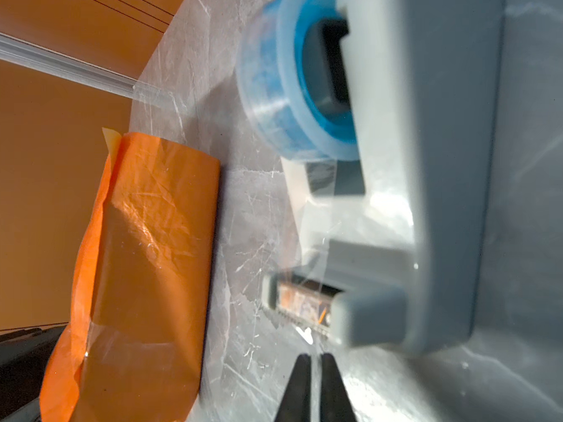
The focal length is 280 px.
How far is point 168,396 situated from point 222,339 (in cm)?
5.7

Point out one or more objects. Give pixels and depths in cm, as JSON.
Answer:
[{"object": "paper", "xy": [146, 268], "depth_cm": 21.1}, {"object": "blue tape roll", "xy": [285, 94], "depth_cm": 6.2}]

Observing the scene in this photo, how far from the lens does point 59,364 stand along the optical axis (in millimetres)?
225

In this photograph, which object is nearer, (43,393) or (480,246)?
(480,246)

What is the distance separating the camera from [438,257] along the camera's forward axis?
0.214 ft

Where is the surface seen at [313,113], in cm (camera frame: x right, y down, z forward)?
(0.8, -2.2, 6.6)

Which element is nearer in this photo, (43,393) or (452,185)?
(452,185)

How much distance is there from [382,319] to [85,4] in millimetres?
699

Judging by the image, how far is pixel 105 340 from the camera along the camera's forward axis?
197 mm

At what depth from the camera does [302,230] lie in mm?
99

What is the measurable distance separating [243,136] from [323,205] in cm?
14.5

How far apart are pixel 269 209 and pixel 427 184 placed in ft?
0.395

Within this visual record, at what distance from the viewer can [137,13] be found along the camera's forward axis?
1.743 feet

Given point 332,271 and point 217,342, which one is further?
point 217,342

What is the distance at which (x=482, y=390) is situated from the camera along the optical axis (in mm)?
72

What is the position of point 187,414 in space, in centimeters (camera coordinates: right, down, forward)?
(-7.1, 14.7, 22.9)

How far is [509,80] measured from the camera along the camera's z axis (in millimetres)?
73

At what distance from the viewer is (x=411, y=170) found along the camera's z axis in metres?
0.061
